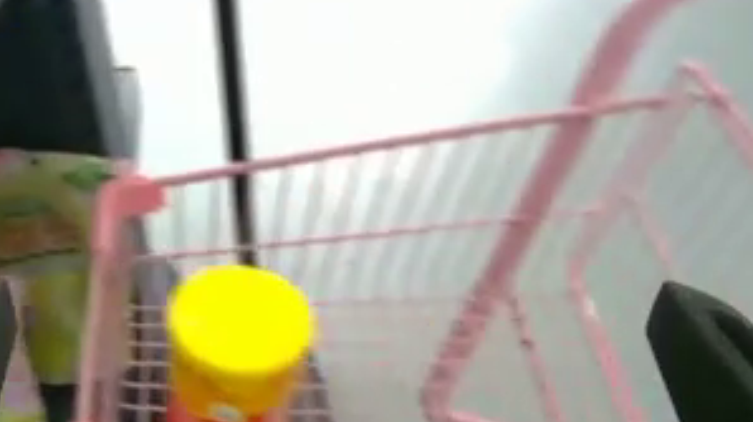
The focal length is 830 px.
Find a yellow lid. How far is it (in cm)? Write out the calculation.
Pixel: (236, 309)
Edges: (179, 284), (297, 362)
Size in pixels = √((297 - 179)² + (362 - 284)²) = 141 px
Physical size ≈ 6.9 cm
Distance from the camera = focal length · physical size / size in pixels = 830 · 6.9 / 141 = 40.6 cm
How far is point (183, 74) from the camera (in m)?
2.021
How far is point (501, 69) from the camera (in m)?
2.135
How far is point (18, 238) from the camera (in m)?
0.695
